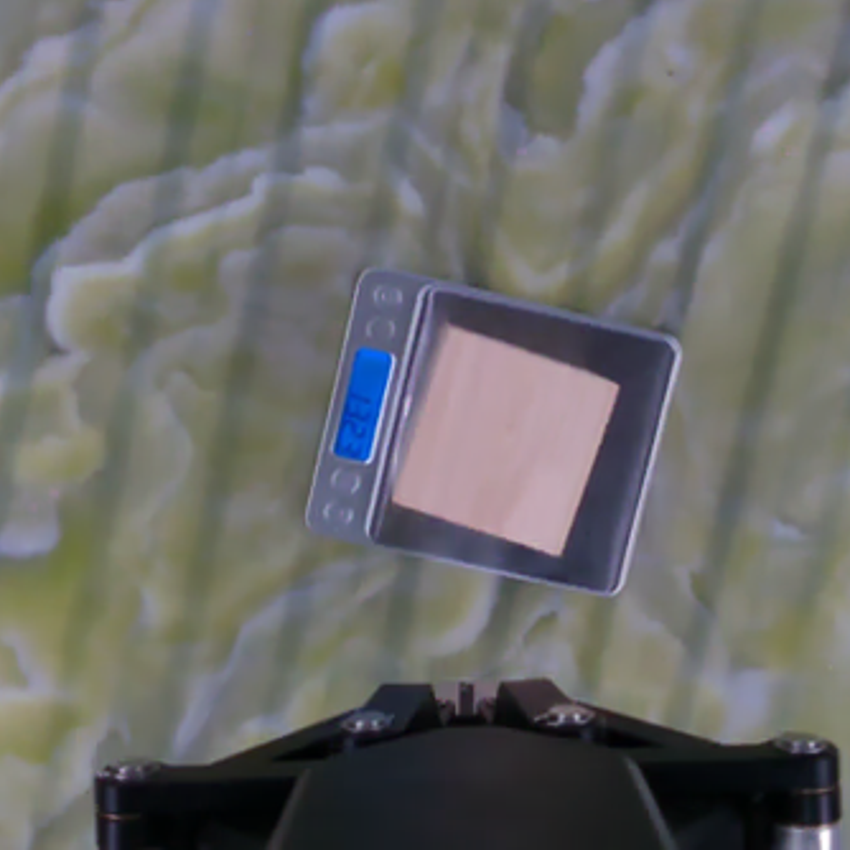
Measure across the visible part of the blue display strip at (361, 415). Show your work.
Actual size ≈ 4.2 cm
Endpoints: (351, 460), (376, 353)
Size in the image = sqrt((376 - 351)^2 + (460 - 353)^2) = 110 px
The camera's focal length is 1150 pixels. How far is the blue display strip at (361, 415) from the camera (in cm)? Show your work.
Depth = focal length * actual size / size in the image = 1150 * 4.2 / 110 = 43.9 cm
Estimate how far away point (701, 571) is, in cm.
46.4
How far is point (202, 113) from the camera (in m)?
0.434
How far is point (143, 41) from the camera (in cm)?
43.0
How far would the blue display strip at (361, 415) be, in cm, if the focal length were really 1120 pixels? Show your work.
Depth = focal length * actual size / size in the image = 1120 * 4.2 / 110 = 42.8 cm
